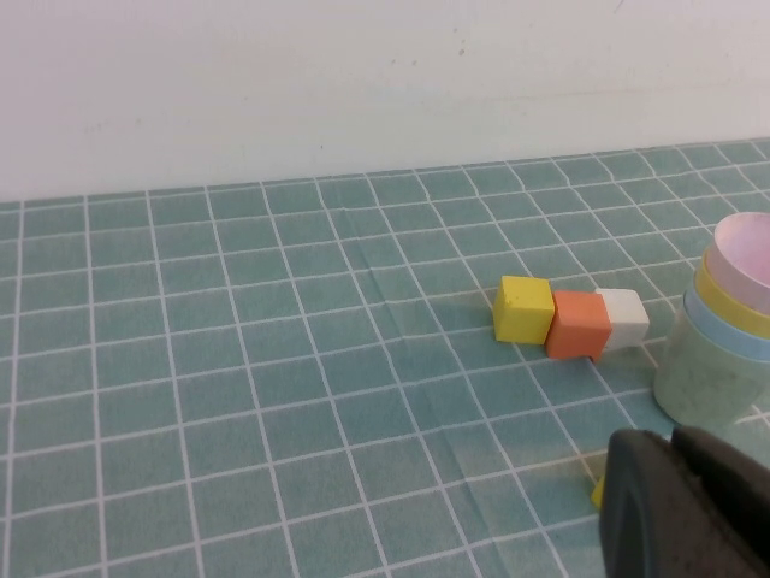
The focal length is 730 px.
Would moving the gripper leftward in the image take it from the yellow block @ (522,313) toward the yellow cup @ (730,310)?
no
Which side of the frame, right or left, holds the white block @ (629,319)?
right
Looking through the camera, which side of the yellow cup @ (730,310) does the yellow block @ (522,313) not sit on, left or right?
right
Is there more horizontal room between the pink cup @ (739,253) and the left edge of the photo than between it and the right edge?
yes
